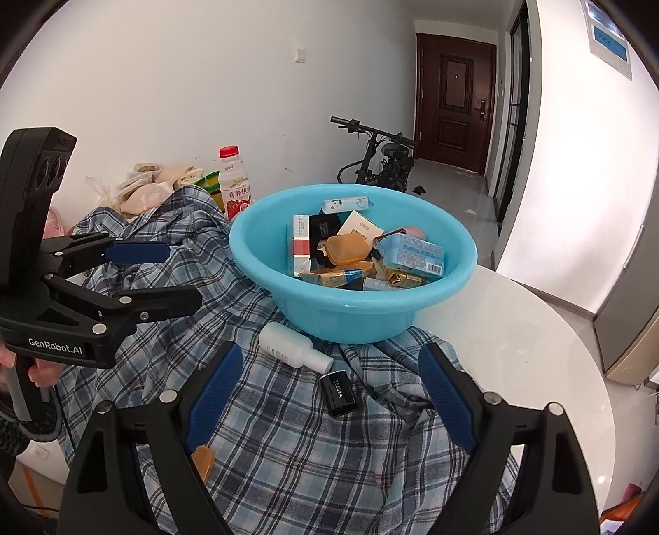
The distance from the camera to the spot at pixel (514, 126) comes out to 161 cm.
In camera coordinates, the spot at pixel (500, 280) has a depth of 39 cm.
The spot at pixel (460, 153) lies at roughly 318 cm from the camera.
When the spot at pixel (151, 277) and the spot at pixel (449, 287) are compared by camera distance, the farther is the spot at pixel (151, 277).
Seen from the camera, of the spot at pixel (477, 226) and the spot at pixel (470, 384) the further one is the spot at pixel (477, 226).
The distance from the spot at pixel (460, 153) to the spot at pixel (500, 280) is 378 cm.
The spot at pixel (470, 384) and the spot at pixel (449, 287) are 14 cm apart.
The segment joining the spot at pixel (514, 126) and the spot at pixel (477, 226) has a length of 115 cm.
